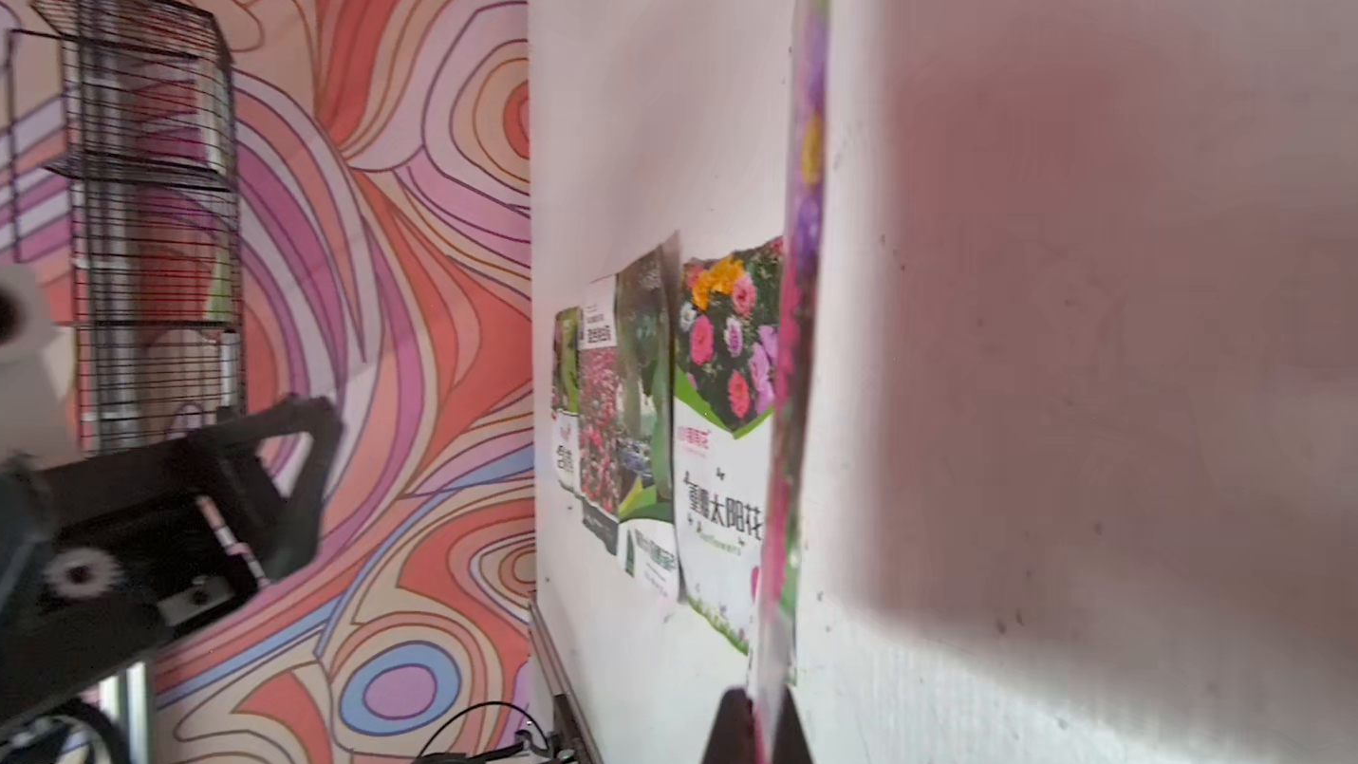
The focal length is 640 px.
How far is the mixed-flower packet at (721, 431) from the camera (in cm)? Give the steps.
Real span ≈ 15.5 cm
Endpoints: (711, 623), (731, 253)
Span in pixels = sqrt((731 - 711)^2 + (623 - 253)^2) = 371 px
Depth = focal length * real span / span in pixels = 640 * 15.5 / 371 = 26.7 cm
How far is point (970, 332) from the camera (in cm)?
15.1
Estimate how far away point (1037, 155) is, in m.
0.13
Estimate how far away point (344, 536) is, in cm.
70.7
